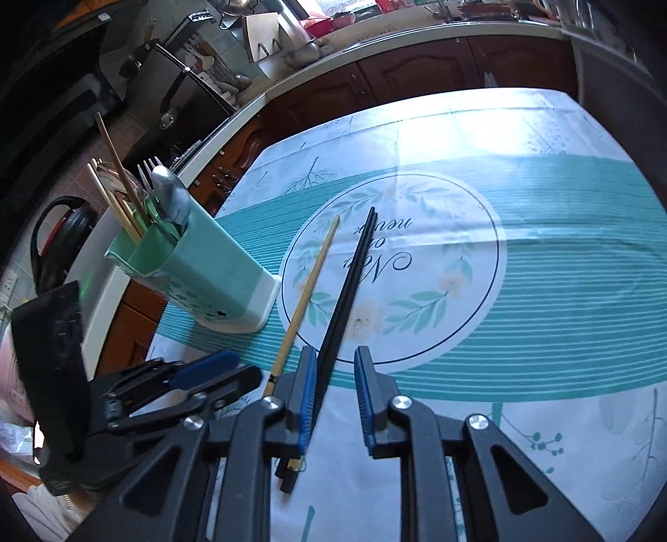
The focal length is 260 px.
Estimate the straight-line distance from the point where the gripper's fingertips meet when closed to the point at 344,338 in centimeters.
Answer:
3.7

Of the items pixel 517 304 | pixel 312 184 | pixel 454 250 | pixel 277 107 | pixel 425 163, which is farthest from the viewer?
pixel 277 107

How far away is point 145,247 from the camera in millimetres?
161

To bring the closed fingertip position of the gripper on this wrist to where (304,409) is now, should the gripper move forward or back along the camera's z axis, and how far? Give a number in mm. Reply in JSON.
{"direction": "back", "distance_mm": 50}

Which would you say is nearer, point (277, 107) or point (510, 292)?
point (510, 292)

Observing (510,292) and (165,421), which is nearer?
(165,421)

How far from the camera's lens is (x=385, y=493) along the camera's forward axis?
0.333 feet

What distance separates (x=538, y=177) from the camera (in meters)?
0.150

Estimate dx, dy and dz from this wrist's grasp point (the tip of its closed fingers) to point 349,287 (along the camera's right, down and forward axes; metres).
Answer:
(0.009, -0.036, 0.053)

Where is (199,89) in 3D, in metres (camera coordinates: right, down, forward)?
(-0.441, -0.648, 0.559)

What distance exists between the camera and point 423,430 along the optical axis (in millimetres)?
64

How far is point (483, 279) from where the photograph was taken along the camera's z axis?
13.9 cm

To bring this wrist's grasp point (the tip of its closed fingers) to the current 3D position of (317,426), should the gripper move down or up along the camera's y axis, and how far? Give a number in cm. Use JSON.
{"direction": "down", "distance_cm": 4.9}

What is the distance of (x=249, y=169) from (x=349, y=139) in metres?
0.235

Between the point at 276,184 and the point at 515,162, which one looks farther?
the point at 276,184

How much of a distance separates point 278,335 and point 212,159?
54.2 cm

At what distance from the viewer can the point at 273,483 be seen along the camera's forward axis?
0.129m

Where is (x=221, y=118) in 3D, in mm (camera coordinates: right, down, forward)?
(-380, -570, 665)

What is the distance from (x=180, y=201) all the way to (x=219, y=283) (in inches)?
2.55

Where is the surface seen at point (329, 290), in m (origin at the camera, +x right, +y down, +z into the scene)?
(-0.004, 0.002, 0.194)

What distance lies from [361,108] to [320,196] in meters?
0.608

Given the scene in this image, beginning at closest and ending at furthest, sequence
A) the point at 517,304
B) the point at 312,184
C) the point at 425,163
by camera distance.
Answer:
the point at 517,304 → the point at 425,163 → the point at 312,184

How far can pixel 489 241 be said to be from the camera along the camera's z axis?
14.9 centimetres

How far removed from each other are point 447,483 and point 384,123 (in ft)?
1.288

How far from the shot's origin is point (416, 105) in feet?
1.003

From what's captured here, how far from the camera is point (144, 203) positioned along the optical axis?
0.158m

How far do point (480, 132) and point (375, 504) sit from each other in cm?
33.9
